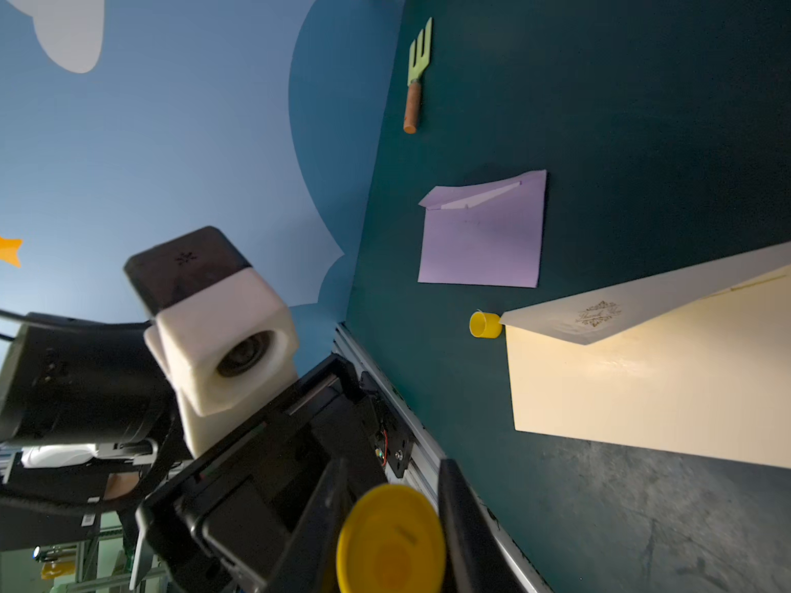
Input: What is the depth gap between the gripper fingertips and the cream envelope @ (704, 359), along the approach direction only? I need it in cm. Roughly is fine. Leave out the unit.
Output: 12
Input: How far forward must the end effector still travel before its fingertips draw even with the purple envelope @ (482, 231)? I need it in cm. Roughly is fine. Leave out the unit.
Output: 34
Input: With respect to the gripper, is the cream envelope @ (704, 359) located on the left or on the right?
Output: right
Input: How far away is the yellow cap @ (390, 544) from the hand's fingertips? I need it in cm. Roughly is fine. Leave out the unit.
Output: 2
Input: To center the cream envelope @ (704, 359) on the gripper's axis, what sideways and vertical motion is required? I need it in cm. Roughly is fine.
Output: right by 20, then down by 5
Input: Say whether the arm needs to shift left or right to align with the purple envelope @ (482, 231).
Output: right
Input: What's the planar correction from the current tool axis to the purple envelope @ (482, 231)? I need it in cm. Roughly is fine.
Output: right by 11, then down by 4
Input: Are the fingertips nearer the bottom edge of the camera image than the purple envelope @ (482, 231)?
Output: yes
